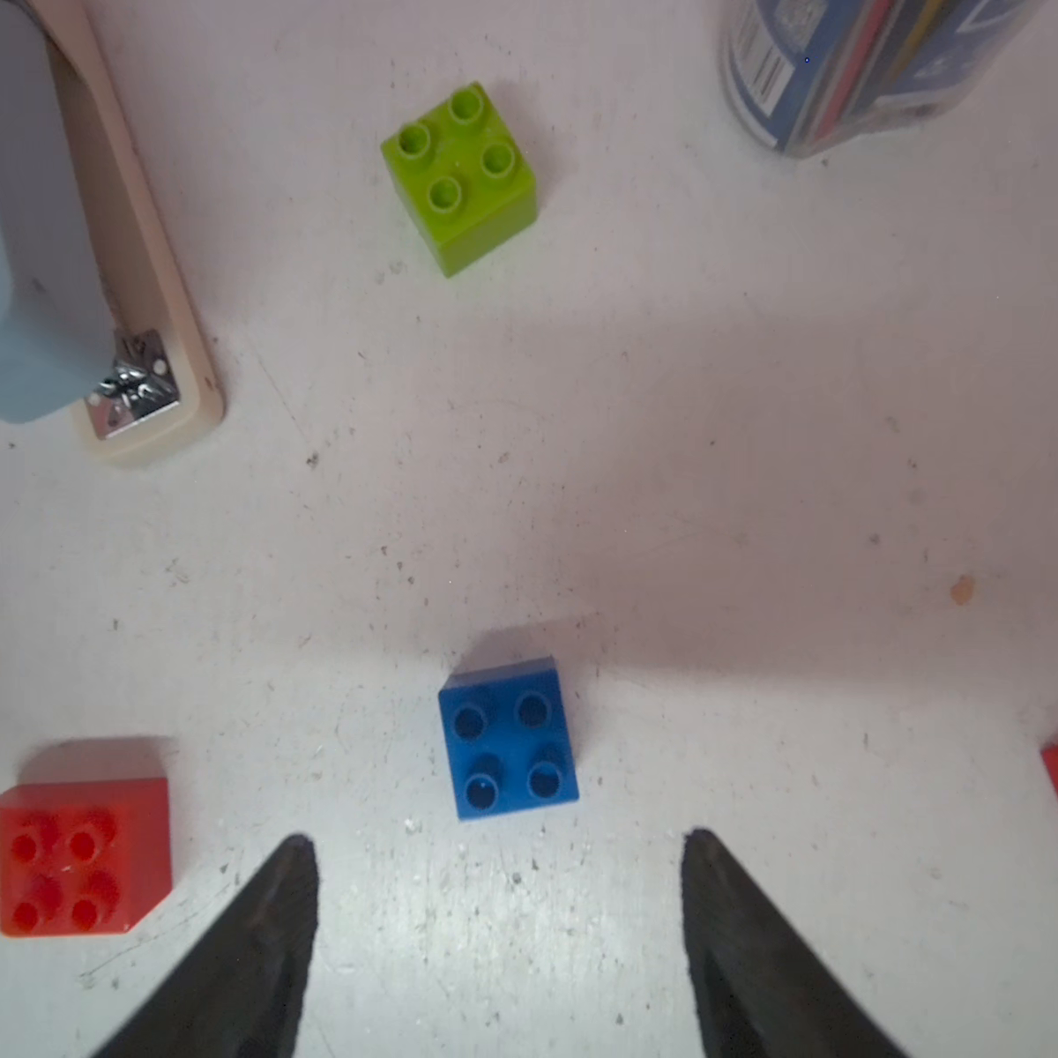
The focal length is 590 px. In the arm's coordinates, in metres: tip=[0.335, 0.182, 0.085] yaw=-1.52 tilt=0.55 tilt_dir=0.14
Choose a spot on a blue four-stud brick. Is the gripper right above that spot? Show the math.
Blue four-stud brick: pixel (509, 738)
Spot straight below the gripper: (522, 759)
Error right in the image: about -0.004 m
Error up in the image: about 0.005 m
Image right, in the arm's axes = (cos(yaw), sin(yaw)) = (cos(-1.52), sin(-1.52)) = (0.051, -0.999)
Image up, in the arm's axes = (-sin(yaw), cos(yaw)) = (0.999, 0.051)
Move = error right * image right + error up * image up = -0.004 * (0.051, -0.999) + 0.005 * (0.999, 0.051) = (0.005, 0.004) m
Target = tip + move = (0.335, 0.182) + (0.005, 0.004) = (0.340, 0.186) m
Distance to move = sqrt(0.005^2 + 0.004^2) = 0.006 m
Lined up (within 0.02 m)? 0.006 < 0.02, so yes
